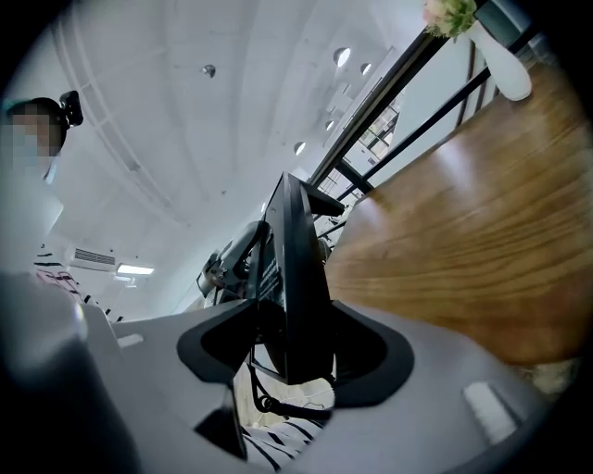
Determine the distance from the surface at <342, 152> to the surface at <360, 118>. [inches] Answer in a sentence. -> The distance from the surface at <342, 152> to the surface at <360, 118> is 9.7 in.
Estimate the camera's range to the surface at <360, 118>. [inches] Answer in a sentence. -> The estimated depth of the surface at <360, 118> from the camera is 22.2 in.
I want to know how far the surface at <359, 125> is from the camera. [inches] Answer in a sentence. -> The estimated depth of the surface at <359, 125> from the camera is 23.8 in.
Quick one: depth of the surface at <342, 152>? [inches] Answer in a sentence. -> Looking through the camera, the surface at <342, 152> is about 31.2 in away.
